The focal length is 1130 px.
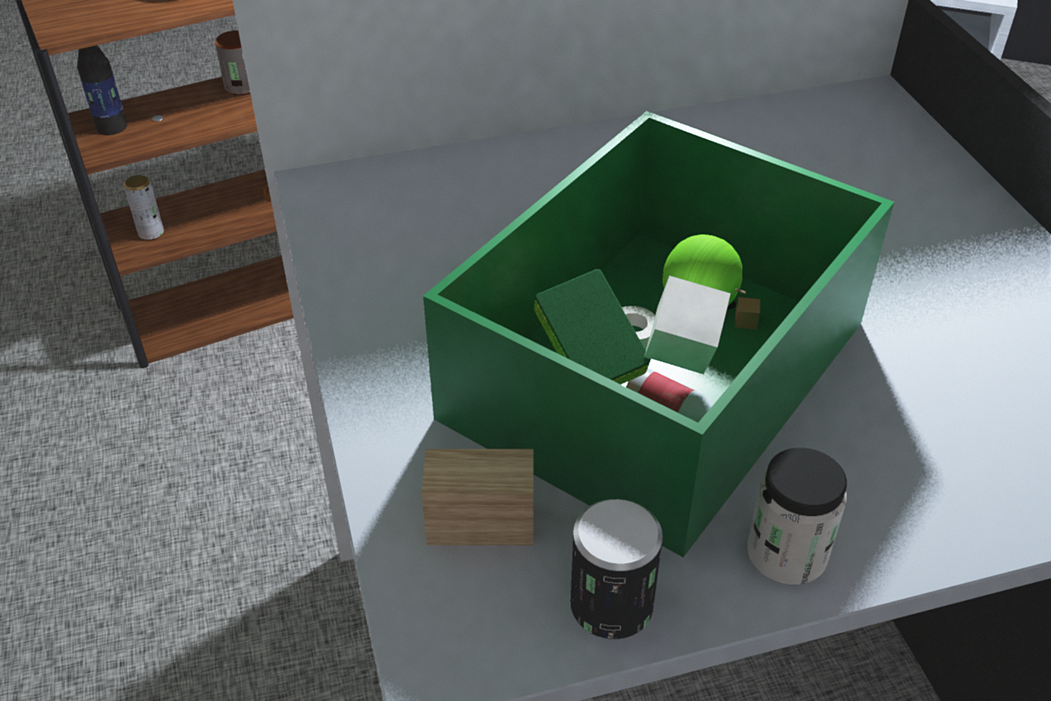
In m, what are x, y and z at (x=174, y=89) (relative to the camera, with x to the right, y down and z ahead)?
(-0.727, -0.540, 2.345)

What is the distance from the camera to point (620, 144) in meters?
1.258

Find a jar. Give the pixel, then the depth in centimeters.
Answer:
(797, 515), 96.6 centimeters

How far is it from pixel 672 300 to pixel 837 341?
0.869ft

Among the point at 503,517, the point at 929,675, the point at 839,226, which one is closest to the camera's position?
the point at 503,517

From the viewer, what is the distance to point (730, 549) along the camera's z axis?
1061 mm

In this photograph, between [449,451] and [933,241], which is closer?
[449,451]

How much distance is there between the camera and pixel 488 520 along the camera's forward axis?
103.9 centimetres

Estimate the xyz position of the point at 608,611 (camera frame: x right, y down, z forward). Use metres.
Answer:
(0.070, 0.221, 0.958)

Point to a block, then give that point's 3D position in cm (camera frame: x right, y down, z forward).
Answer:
(687, 325), at (14.9, -2.3, 104.1)

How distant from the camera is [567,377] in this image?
1.003 m

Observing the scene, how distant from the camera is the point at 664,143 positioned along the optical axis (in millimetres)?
1298

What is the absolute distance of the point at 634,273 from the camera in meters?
1.349

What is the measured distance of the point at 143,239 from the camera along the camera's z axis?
93.95 inches

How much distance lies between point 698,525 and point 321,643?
1.119 metres

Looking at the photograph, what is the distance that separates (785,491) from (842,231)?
375 millimetres

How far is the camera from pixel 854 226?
3.959 feet

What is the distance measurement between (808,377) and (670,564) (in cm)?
26.6

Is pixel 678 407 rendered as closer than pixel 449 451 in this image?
No
